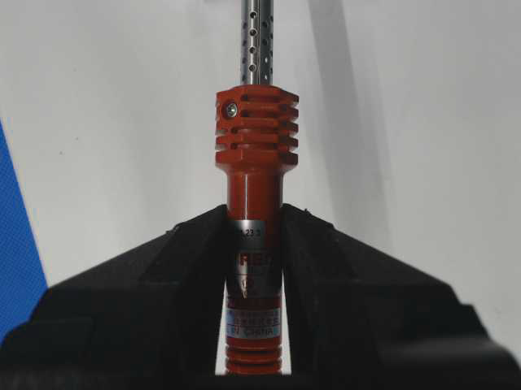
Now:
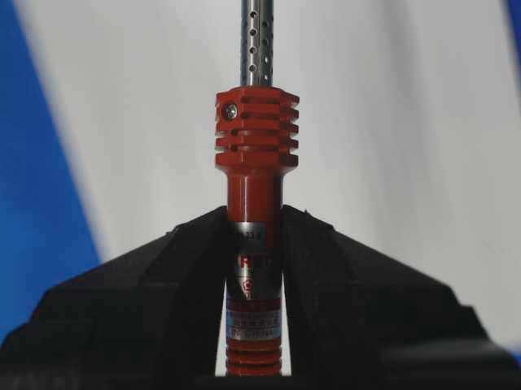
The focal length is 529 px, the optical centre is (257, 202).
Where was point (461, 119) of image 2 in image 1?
[488, 177]
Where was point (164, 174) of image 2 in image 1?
[132, 226]
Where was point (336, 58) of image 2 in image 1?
[346, 98]
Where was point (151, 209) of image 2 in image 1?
hidden
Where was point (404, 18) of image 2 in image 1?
[432, 53]
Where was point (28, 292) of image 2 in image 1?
out of view
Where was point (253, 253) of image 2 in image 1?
moved
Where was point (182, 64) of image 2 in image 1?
[158, 98]
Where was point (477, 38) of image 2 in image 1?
[518, 82]
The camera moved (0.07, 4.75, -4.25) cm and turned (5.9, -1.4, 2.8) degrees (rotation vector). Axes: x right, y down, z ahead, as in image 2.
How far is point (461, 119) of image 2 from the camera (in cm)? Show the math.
In image 1: (488, 177)
Lens distortion: small
With the camera's turn undone = (488, 177) rotated by (-5.9, 1.4, -2.8) degrees = (503, 220)
Shift in y = 220 - 119 = 101 px
Pixels from centre = 220 - 202 = 18 px
Depth = (focal length * move down - pixels from centre * move ahead) / shift = (529 * 4.75 - 18 * (-4.25)) / 101 = (2512.75 - (-76.5)) / 101 = 2589.25 / 101 = 25.6 cm
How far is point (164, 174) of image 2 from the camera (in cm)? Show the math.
In image 1: (132, 226)
Lens distortion: small
With the camera's turn undone = (132, 226) rotated by (-5.9, 1.4, -2.8) degrees = (147, 287)
Shift in y = 287 - 174 = 113 px
Pixels from centre = 287 - 202 = 85 px
Depth = (focal length * move down - pixels from centre * move ahead) / shift = (529 * 4.75 - 85 * (-4.25)) / 113 = (2512.75 - (-361.25)) / 113 = 2874 / 113 = 25.4 cm
